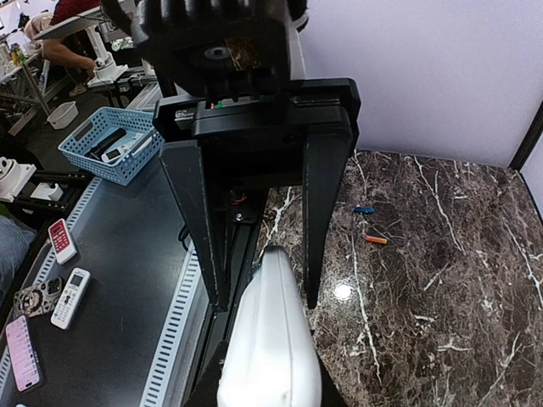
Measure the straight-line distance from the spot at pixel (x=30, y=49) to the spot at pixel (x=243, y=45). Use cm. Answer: 375.7cm.
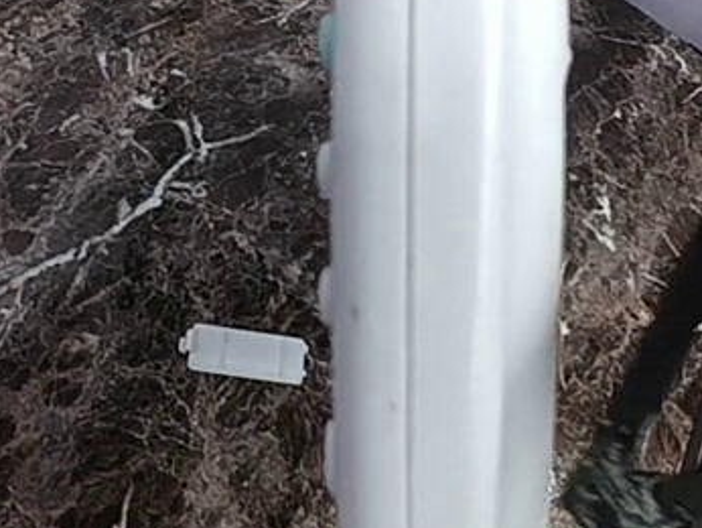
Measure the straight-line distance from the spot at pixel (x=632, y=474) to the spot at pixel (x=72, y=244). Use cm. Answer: 29.5cm.
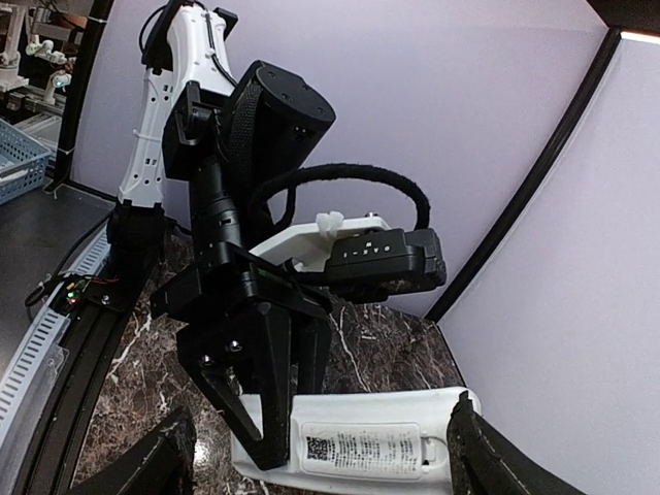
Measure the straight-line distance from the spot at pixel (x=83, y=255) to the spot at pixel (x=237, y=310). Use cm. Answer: 51.1cm.
